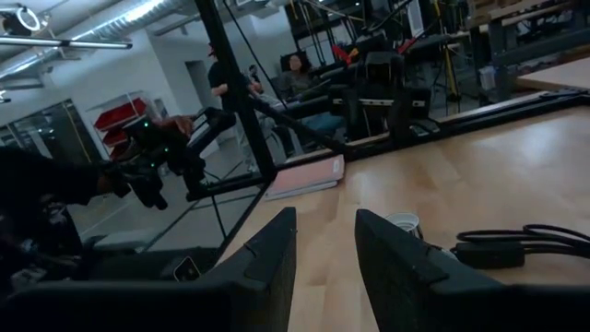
Work out how far the surface at x=526, y=171 is from the camera's viewpoint.
A. 46.5 centimetres
B. 22.2 centimetres
C. 32.1 centimetres
D. 15.3 centimetres

A

Work out how far the surface at x=249, y=295 is from the camera's viewpoint.
A. 1.6 centimetres
B. 0.9 centimetres
C. 4.8 centimetres
D. 2.7 centimetres

C

Work out how far the surface at x=530, y=82 is from the camera's viewpoint.
A. 90.4 centimetres
B. 346.4 centimetres
C. 176.9 centimetres
D. 46.2 centimetres

A

Work out how far the surface at x=234, y=184 is from the camera's viewpoint.
A. 26.6 centimetres
B. 48.2 centimetres
C. 87.3 centimetres
D. 14.7 centimetres

C

Work out how far the surface at x=55, y=101 is from the camera's viewpoint.
A. 458.4 centimetres
B. 903.7 centimetres

A

Work out how far the surface at x=304, y=20 is from the camera's viewpoint.
A. 856.4 centimetres
B. 422.8 centimetres

B

How far is the surface at x=389, y=305 from where the picture was taken?
A. 75.3 centimetres
B. 35.1 centimetres
C. 16.4 centimetres
D. 7.6 centimetres

D

